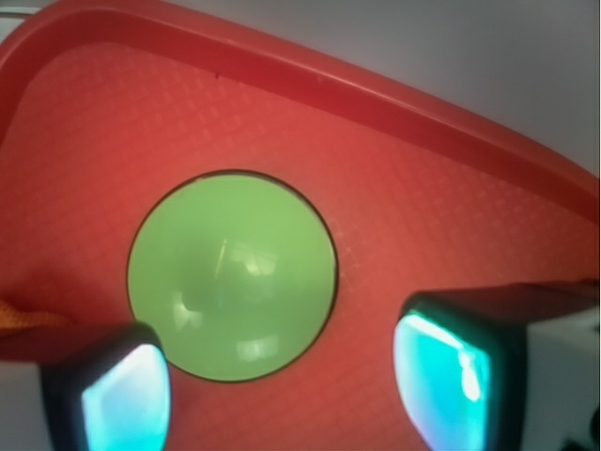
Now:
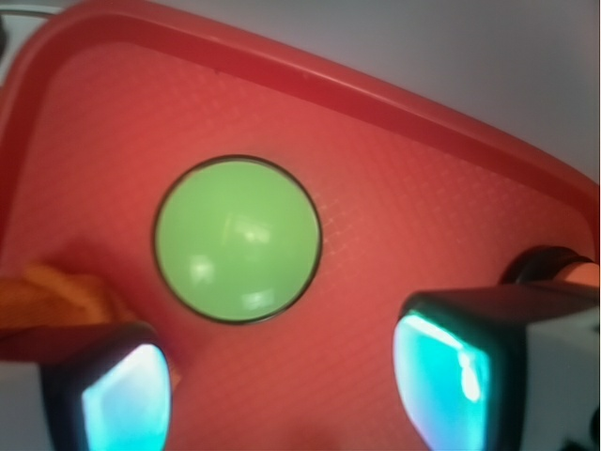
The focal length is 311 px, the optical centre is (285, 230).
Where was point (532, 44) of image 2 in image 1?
[561, 58]
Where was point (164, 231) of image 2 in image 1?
[140, 260]
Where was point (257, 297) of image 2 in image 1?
[258, 345]
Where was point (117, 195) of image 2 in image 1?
[92, 216]
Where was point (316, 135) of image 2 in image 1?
[331, 150]
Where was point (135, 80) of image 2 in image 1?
[122, 84]
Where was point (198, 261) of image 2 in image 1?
[183, 299]
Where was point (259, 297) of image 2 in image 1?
[260, 346]
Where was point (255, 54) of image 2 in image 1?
[261, 55]
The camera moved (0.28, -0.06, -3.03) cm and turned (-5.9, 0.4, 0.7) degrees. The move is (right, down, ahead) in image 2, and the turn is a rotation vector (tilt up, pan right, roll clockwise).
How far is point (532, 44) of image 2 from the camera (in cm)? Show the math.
Same point in image 1: (561, 58)
Lens distortion: too large to triangulate
Depth by eye: about 19.7 cm
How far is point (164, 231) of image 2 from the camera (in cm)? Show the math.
Same point in image 1: (140, 260)
Lens distortion: small
Without the rotation = (140, 260) rotated by (5.9, -0.4, -0.7) degrees = (138, 230)
Parallax in x = 138 - 164 = -26 px
Pixels from centre = 138 - 285 = -147 px
Depth = (focal length * move right - pixels from centre * move ahead) / parallax = (311 * 0.28 - (-147) * (-3.03)) / (-26) = (87.08 - 445.41) / (-26) = -358.33 / (-26) = 13.8 cm
